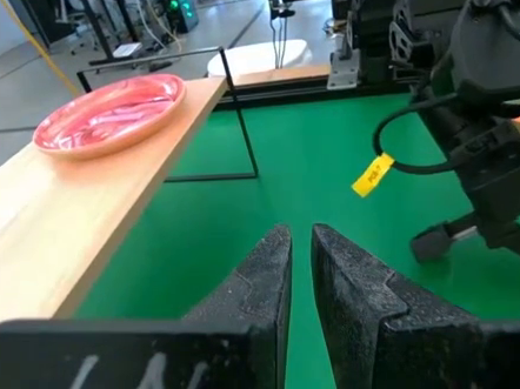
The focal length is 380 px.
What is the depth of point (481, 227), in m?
0.301
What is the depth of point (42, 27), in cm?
446.7
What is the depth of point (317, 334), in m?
0.328
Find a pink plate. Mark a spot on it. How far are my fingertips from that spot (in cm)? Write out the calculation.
Where the fingertips would meet: pixel (303, 247), depth ≈ 11.0 cm
Pink plate: pixel (117, 114), depth ≈ 39.9 cm
Forward = object depth − fingertip depth = 39.9 − 11.0 = 28.9 cm
Right of the fingertips ≈ -16.8 cm
Down from the fingertips ≈ -8.9 cm
Total distance = √(forward² + right² + down²) = √(28.9² + (-16.8)² + (-8.9)²) = 34.6 cm
